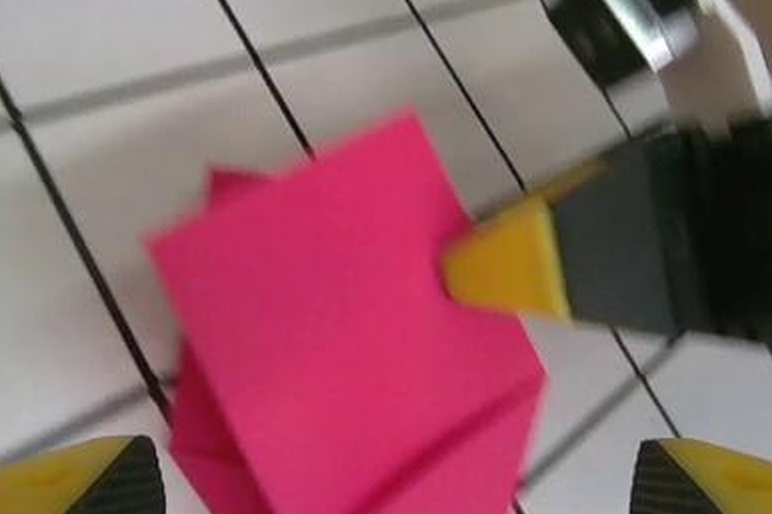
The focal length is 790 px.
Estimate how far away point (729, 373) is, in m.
0.396
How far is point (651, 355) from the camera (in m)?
0.372
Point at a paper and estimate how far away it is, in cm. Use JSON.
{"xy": [353, 365], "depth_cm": 22.5}
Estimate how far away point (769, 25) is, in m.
0.632
